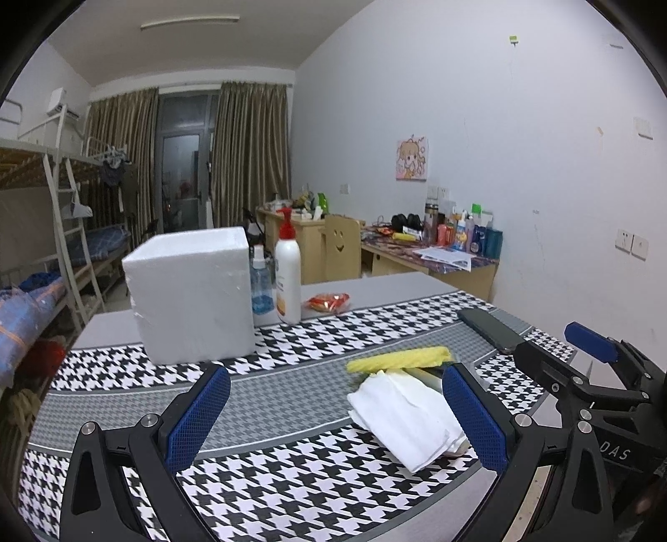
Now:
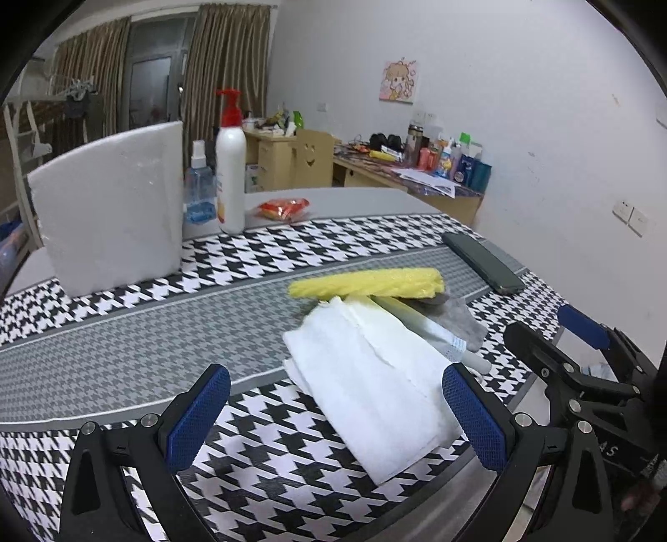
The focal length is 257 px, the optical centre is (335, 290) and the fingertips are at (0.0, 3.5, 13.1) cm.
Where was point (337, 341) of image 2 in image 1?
[382, 397]
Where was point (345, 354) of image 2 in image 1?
[388, 404]
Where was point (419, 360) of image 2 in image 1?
[435, 404]
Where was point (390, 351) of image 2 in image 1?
[417, 399]
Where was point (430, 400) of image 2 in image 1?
[441, 423]
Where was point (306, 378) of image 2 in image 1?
[365, 420]
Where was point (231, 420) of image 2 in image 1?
[312, 451]
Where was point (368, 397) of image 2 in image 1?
[404, 426]
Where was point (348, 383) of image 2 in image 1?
[391, 421]
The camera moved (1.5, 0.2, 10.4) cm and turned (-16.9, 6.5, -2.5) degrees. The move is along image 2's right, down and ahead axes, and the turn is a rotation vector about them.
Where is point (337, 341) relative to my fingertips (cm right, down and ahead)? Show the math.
Same point in image 1: (382, 397)
Lens distortion: too large to triangulate
Depth by eye ≈ 15.2 cm
Right of the camera = (x - centre x) · depth / focal length = (337 - 335) · 15.2 / 257 = 0.1 cm
Down from the camera = (y - centre y) · depth / focal length = (341 - 290) · 15.2 / 257 = 3.0 cm
From the fingertips = (right, down, depth) - fingertips = (0.1, 3.0, 15.2) - (0.0, 3.5, 13.1) = (0.1, -0.5, 2.1) cm
Would the fingertips close on that exact spot? no
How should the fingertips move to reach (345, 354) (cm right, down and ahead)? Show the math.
Same point in image 1: (388, 404)
Lens distortion: too large to triangulate
Depth by eye ≈ 14.5 cm
Right of the camera = (x - centre x) · depth / focal length = (345 - 335) · 14.5 / 257 = 0.6 cm
Down from the camera = (y - centre y) · depth / focal length = (354 - 290) · 14.5 / 257 = 3.6 cm
From the fingertips = (right, down, depth) - fingertips = (0.6, 3.6, 14.5) - (0.0, 3.5, 13.1) = (0.6, 0.1, 1.4) cm
Would the fingertips close on that exact spot? maybe
